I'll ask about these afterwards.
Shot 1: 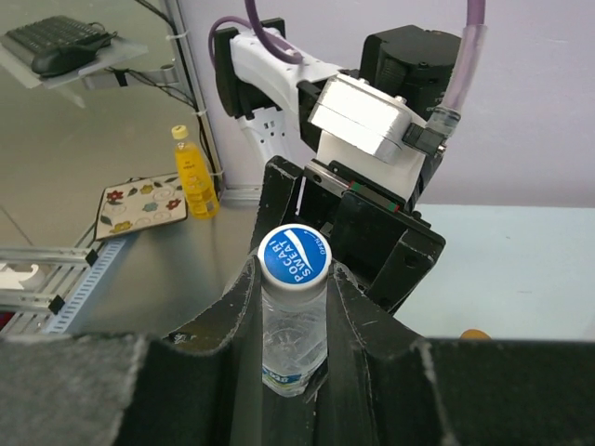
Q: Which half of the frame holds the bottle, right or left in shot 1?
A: left
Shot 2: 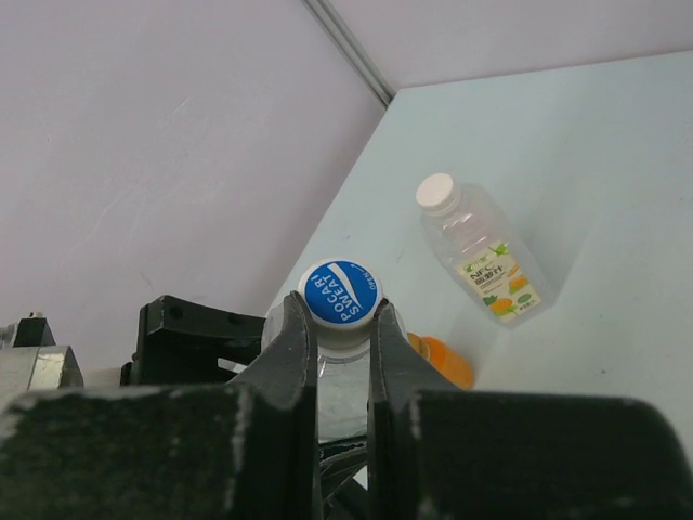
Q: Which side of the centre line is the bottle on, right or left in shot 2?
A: right
